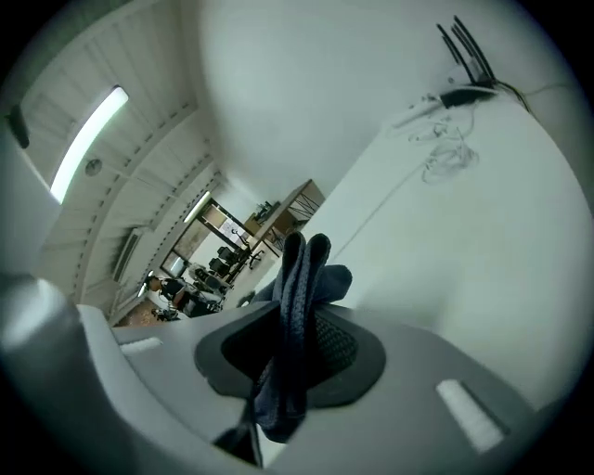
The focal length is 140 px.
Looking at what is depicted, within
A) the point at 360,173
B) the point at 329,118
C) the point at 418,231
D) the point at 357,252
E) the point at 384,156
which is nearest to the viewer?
the point at 418,231

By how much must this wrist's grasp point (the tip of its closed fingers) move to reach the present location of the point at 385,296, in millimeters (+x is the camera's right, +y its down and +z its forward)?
(110, 18, 30)

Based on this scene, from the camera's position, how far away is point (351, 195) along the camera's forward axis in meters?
0.38

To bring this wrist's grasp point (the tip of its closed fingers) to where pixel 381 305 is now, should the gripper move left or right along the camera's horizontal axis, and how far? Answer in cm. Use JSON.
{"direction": "right", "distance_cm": 10.3}

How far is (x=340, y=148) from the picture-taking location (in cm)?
90.6

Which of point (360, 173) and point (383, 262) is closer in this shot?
point (383, 262)

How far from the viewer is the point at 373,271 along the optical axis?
6.82 inches

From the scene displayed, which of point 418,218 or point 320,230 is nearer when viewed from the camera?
point 418,218

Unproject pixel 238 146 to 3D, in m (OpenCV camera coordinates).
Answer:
(-0.818, -1.279, 1.763)

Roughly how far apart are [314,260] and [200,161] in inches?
158.05

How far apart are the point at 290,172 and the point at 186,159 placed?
244.9cm

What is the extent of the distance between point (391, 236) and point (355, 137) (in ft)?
2.85

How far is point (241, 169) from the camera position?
2.42m

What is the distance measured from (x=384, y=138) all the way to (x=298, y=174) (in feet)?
3.82

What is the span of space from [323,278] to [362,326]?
48mm

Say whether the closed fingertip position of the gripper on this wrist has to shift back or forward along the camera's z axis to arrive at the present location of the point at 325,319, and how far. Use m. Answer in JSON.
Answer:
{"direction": "back", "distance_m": 0.032}

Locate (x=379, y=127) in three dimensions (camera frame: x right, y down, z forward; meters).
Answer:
(0.461, -0.590, 0.598)

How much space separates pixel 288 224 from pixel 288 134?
2.06m

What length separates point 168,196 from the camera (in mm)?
2699

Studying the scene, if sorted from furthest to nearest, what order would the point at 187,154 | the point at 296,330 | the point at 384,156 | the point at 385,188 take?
the point at 187,154, the point at 384,156, the point at 385,188, the point at 296,330

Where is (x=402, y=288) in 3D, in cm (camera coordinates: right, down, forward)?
(11.7, 5.9, 12.7)

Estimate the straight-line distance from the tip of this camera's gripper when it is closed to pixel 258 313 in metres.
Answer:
0.03

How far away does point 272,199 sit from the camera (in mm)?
2783

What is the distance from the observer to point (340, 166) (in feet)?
3.46

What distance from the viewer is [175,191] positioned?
275.3 cm

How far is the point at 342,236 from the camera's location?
0.29 meters

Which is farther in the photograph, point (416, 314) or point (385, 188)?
point (385, 188)
